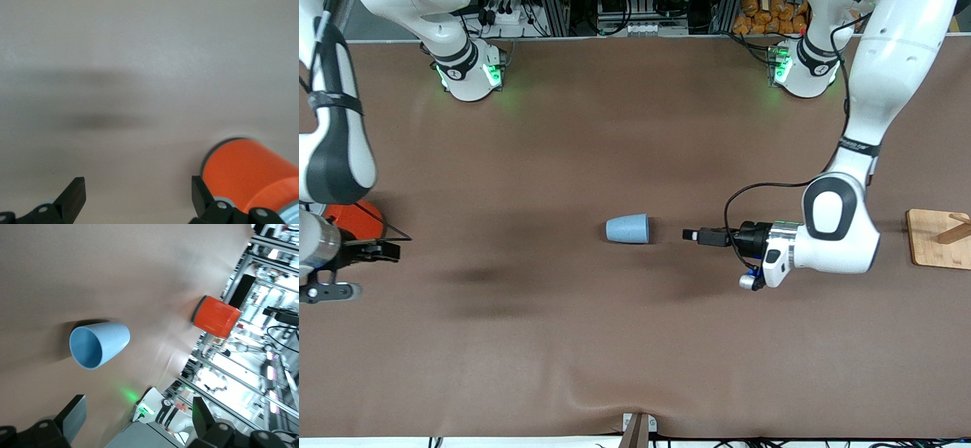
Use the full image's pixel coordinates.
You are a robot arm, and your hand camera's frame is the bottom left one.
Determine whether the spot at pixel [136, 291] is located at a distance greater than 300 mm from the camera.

yep

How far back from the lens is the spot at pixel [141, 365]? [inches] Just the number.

27.4

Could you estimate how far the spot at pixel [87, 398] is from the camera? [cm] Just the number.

48.1

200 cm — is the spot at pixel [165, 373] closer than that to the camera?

yep

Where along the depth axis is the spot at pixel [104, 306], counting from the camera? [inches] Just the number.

14.3

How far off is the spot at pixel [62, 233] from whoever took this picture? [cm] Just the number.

22.9

